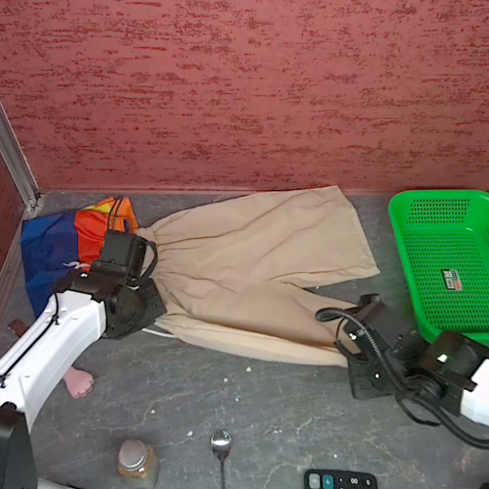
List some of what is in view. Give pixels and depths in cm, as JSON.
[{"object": "metal spoon", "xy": [222, 441], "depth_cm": 84.4}, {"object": "small amber glass jar", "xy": [137, 462], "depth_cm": 72.3}]
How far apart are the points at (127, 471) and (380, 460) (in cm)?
42.2
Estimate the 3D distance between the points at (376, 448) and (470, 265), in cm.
48.2
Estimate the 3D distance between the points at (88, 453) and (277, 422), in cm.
32.9
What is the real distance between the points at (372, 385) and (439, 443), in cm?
26.7
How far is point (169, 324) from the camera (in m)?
0.867
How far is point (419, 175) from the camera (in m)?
1.238
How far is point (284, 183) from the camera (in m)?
1.251
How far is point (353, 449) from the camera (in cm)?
85.0
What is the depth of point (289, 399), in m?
0.907
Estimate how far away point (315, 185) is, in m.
1.261
